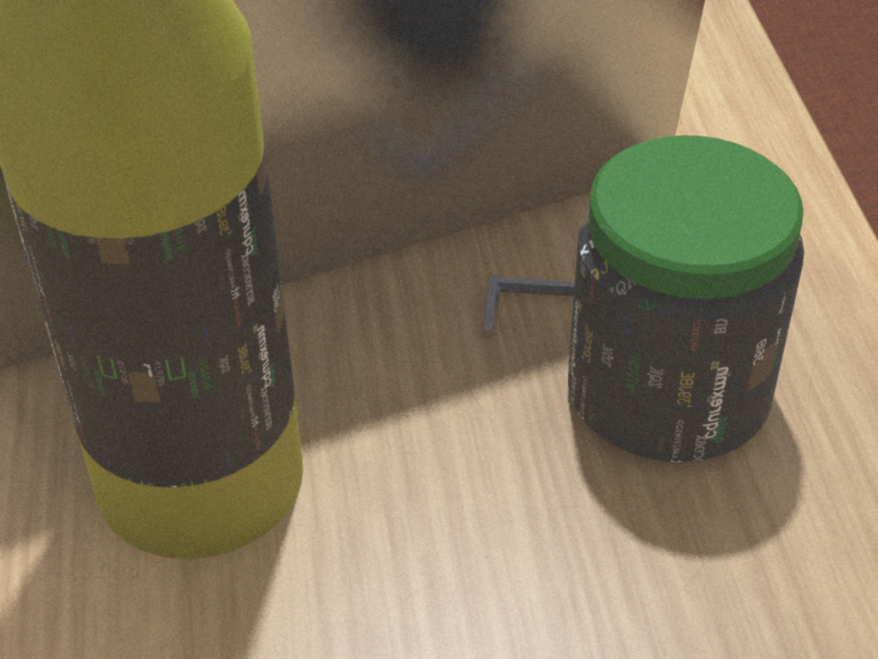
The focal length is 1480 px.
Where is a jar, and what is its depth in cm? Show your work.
Position in the image: (683, 297)
Endpoints: (644, 457), (715, 138)
Size in pixels = √((715 − 644)² + (457 − 138)²) = 327 px
True size ≈ 11.7 cm
Depth = focal length × true size ÷ size in pixels = 1480 × 11.7 ÷ 327 = 53.0 cm
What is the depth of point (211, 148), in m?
0.40
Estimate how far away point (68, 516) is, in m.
0.53
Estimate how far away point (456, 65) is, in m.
0.56
